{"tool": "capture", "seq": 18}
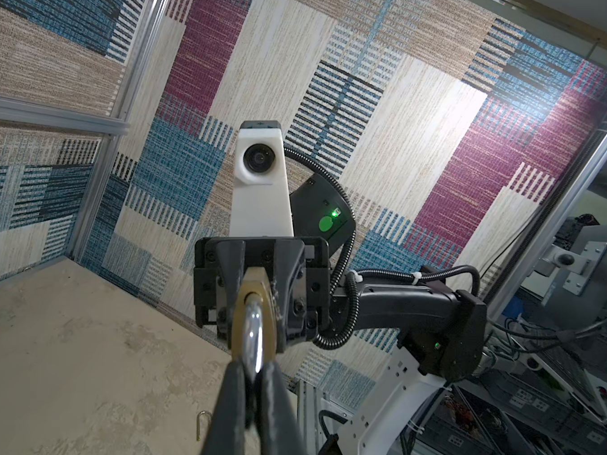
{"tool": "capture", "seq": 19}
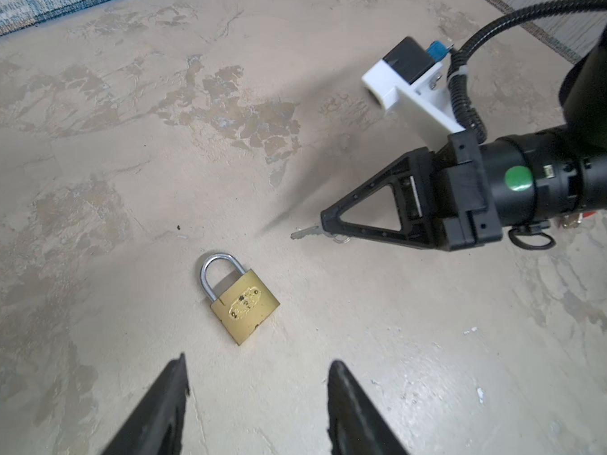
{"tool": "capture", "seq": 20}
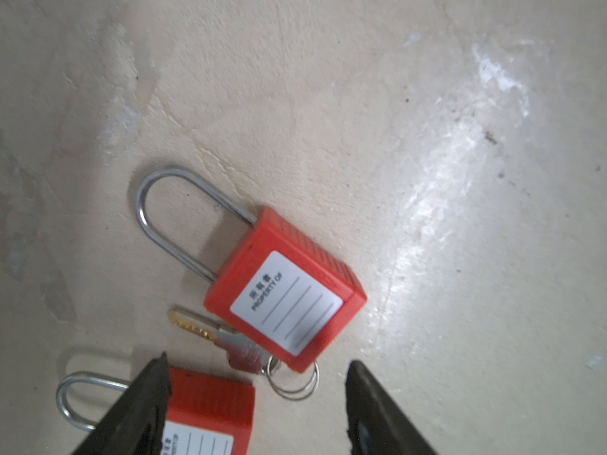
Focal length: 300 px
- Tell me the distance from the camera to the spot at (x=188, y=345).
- 5.3 in
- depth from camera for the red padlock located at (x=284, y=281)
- 4.2 in
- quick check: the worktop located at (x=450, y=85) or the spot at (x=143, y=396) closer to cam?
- the spot at (x=143, y=396)
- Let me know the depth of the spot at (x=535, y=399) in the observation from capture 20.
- 6.1 in
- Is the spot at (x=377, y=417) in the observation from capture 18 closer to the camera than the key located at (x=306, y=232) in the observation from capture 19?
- no
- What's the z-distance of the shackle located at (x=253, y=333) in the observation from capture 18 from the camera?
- 3.6 in
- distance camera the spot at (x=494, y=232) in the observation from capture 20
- 5.1 in
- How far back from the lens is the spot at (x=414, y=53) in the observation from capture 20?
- 4.2 in
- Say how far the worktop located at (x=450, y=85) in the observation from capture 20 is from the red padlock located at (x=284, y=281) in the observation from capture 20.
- 3.4 in
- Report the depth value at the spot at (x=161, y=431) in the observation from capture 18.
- 20.7 in
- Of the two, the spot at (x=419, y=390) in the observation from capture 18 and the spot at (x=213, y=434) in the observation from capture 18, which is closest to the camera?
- the spot at (x=213, y=434) in the observation from capture 18
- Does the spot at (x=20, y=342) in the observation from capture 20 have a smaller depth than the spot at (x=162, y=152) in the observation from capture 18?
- yes
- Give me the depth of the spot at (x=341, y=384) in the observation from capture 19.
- 3.6 in
